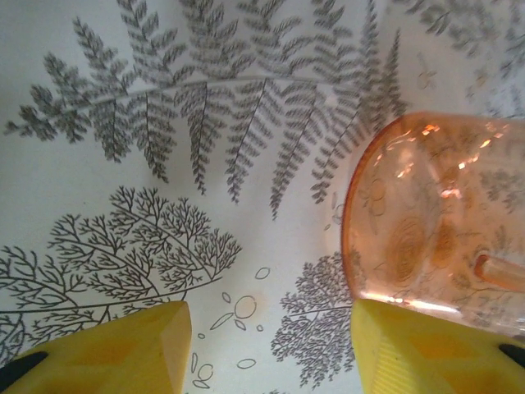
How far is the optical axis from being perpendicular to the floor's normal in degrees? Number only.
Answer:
57
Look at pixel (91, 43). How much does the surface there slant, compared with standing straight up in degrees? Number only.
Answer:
90
